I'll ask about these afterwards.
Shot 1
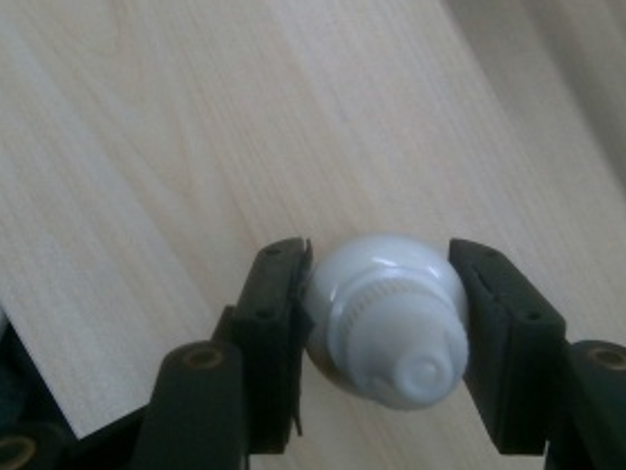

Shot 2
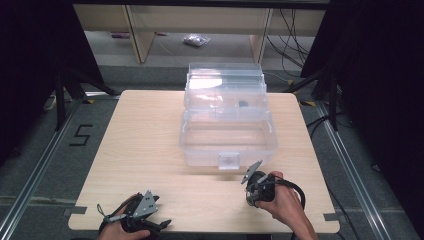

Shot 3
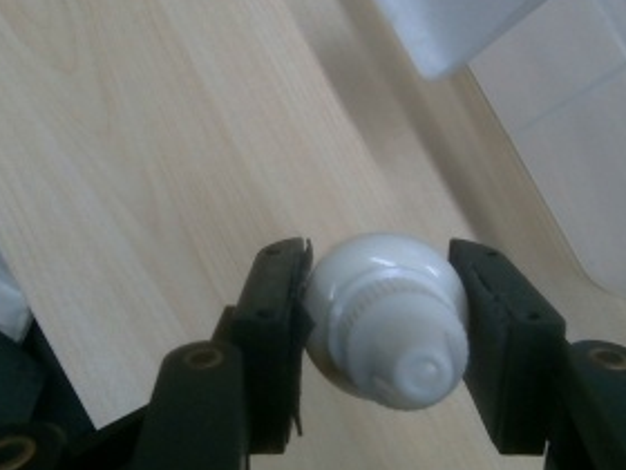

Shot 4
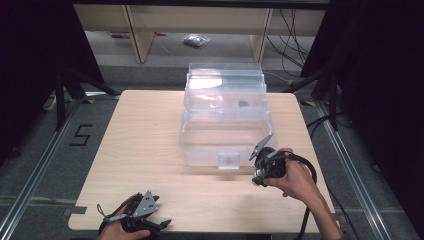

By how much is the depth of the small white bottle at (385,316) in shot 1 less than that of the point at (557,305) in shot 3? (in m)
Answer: 0.133 meters
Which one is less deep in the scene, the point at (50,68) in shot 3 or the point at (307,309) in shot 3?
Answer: The point at (307,309) in shot 3
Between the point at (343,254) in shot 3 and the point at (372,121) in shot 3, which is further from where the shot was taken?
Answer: The point at (372,121) in shot 3
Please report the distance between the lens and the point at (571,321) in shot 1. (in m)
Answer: 0.148 meters
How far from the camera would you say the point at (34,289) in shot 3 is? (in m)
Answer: 0.206 meters
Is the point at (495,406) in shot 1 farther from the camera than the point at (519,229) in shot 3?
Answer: No
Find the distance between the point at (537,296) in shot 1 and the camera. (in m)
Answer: 0.078 meters
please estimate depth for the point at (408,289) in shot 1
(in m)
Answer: 0.077 meters
